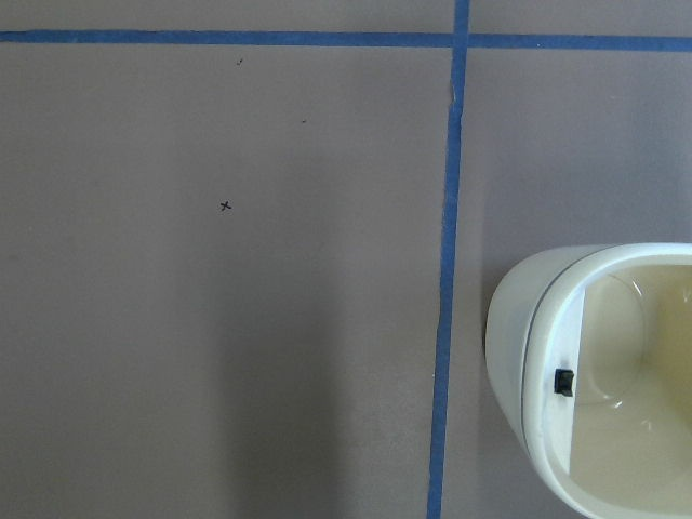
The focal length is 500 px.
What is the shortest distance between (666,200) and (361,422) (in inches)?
10.70

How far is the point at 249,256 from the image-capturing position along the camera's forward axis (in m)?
0.38

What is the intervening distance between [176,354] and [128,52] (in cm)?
23.3

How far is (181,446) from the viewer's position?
1.267ft

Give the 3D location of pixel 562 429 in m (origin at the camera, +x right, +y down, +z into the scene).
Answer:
(0.102, 0.081, 0.236)

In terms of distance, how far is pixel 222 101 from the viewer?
375 mm

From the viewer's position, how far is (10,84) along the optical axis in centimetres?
38.7

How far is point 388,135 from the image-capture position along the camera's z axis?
1.202ft

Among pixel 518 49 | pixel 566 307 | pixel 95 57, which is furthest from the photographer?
pixel 95 57

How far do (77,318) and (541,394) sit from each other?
340mm

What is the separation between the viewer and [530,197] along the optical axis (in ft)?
1.18

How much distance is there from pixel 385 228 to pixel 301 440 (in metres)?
0.17

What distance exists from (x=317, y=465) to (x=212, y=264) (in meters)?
0.17

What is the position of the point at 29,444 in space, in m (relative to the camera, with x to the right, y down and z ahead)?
(-0.253, 0.149, 0.396)

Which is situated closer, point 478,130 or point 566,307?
point 566,307

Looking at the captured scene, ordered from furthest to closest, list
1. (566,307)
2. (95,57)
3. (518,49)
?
1. (95,57)
2. (518,49)
3. (566,307)

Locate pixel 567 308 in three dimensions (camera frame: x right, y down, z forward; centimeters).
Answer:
(10.1, 2.3, 23.0)

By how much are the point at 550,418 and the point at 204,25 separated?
35.0 centimetres

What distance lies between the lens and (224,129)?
0.38 metres

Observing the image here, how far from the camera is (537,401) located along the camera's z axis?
23.0 cm

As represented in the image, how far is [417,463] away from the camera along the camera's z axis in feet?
1.22

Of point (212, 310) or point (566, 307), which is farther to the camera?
point (212, 310)

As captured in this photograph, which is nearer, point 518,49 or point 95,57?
point 518,49
